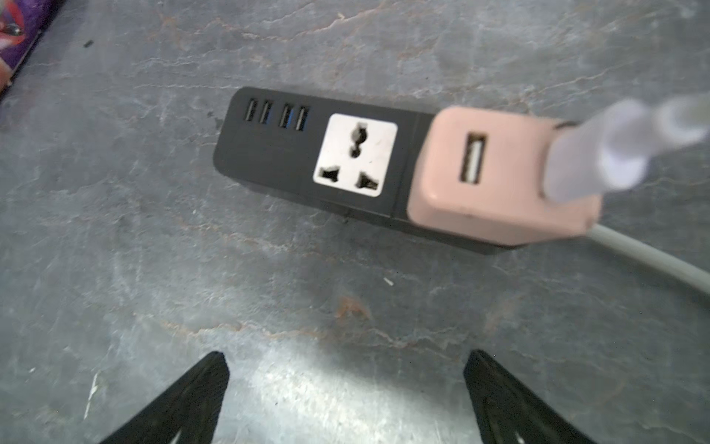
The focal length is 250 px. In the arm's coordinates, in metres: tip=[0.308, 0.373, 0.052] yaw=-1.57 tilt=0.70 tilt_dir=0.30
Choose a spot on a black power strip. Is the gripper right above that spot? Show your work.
Black power strip: at (272, 134)
Spot straight below the gripper: (367, 337)
Offset right in the picture ≈ -0.044 m
Offset up in the picture ≈ 0.097 m
Picture right, in the arm's axes = (cos(yaw), sin(yaw)) = (cos(-1.57), sin(-1.57)) = (0.001, -1.000)
Picture up, in the arm's axes = (-sin(yaw), cos(yaw)) = (1.000, 0.001)
Move = offset right · picture right + offset up · picture up = -0.044 · (0.001, -1.000) + 0.097 · (1.000, 0.001) = (0.097, 0.044) m
Goal = tip + move = (0.308, 0.373) + (0.097, 0.044) = (0.405, 0.417) m
Distance to move = √(0.097² + 0.044²) = 0.107 m
Lined up (within 0.02 m)? 0.107 ≥ 0.02, so no
